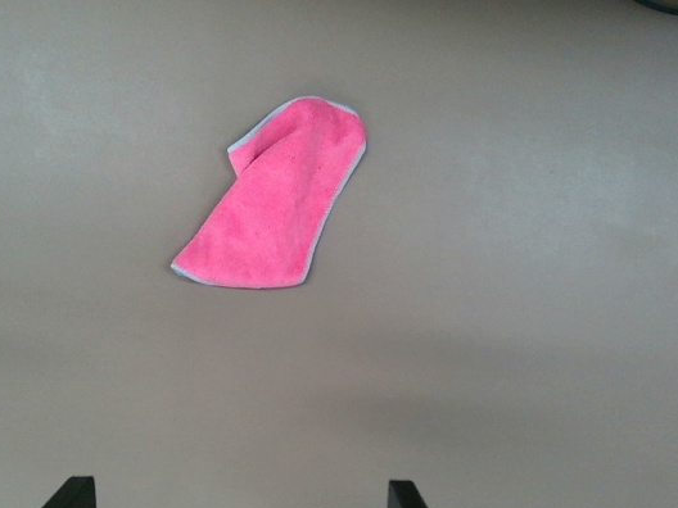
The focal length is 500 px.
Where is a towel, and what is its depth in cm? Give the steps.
Location: (294, 160)
Edges: (231, 286), (323, 99)
Size in the image = √((323 - 231)² + (286 - 99)²) = 208 px
Physical size ≈ 22.6 cm
Depth = focal length · physical size / size in the image = 500 · 22.6 / 208 = 54.3 cm
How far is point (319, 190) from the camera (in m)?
0.550
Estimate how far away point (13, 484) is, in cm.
61.6
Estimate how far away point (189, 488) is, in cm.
62.3
